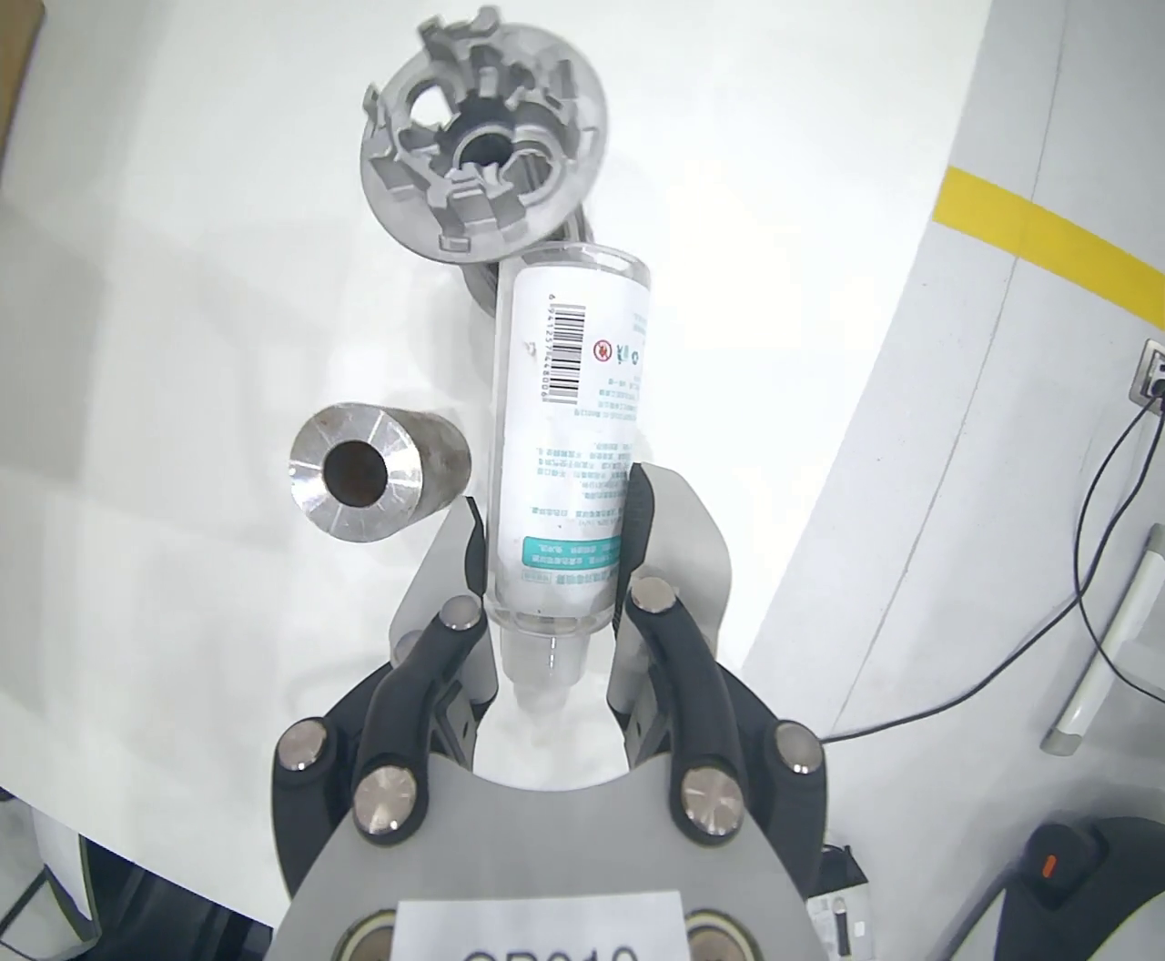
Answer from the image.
[INFO] the bottle @ (569, 429) measured width: 3.2 cm
[INFO] the bottle @ (569, 429) z-depth: 9.6 cm
